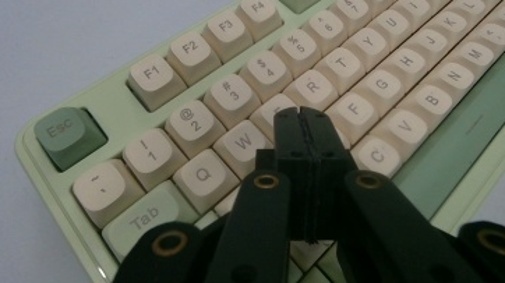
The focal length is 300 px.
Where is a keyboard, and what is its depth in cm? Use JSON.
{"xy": [402, 39], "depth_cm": 14.7}
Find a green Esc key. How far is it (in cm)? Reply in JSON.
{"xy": [70, 135], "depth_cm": 10.7}
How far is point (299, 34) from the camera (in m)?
0.136
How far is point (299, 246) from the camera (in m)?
0.095
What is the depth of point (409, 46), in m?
0.141
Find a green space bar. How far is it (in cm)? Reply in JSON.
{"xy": [431, 173], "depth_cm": 11.2}
